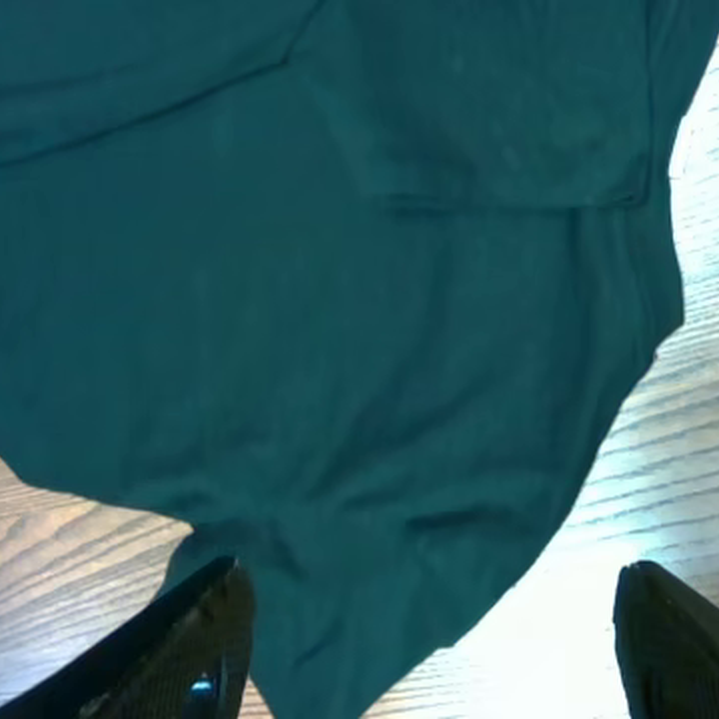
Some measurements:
Depth-wise, along the approach, the black fabric @ (274,282) lies in front of the fingers by 265 mm.
